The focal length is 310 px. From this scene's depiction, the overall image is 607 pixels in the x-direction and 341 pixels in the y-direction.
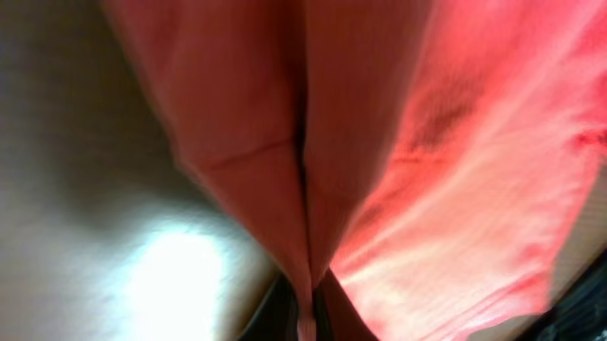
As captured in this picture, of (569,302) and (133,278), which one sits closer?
(133,278)

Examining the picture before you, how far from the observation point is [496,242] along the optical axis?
152mm

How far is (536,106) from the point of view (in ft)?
0.387

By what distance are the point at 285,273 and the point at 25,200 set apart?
6.5cm

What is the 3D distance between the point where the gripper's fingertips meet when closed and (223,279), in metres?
0.028

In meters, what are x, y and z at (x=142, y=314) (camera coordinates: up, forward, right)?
(-0.046, 0.099, -0.053)

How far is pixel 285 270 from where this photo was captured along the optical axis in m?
0.086

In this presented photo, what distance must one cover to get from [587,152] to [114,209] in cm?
19.4

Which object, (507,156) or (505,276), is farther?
(505,276)

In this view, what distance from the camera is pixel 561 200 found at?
0.155 meters

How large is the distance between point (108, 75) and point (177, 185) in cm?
3.1

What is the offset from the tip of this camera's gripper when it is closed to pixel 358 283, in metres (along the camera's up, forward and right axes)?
(-0.011, 0.028, 0.022)

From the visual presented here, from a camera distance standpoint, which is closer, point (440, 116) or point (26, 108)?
point (26, 108)

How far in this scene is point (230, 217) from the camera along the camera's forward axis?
9.2 centimetres

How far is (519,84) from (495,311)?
146 mm

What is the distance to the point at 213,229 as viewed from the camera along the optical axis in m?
0.093

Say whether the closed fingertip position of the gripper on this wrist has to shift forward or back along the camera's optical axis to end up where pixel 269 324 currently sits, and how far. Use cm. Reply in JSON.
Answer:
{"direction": "back", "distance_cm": 3.6}

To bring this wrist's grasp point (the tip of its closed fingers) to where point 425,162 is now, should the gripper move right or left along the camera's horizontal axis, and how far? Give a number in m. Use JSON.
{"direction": "right", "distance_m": 0.043}

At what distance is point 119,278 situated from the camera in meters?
0.089

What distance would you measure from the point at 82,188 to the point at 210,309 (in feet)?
0.193

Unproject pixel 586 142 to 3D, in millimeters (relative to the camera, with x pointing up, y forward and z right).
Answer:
(13, 139, 128)

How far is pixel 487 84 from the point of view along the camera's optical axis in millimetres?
103

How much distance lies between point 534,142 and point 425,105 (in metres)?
0.065

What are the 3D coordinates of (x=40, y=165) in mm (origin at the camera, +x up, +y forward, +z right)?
(1, 69, -60)

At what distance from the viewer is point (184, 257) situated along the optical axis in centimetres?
9.3

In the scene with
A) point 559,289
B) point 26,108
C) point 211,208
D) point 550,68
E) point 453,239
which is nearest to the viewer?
point 26,108

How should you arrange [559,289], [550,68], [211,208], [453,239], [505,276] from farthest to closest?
[559,289] > [505,276] > [453,239] > [550,68] > [211,208]
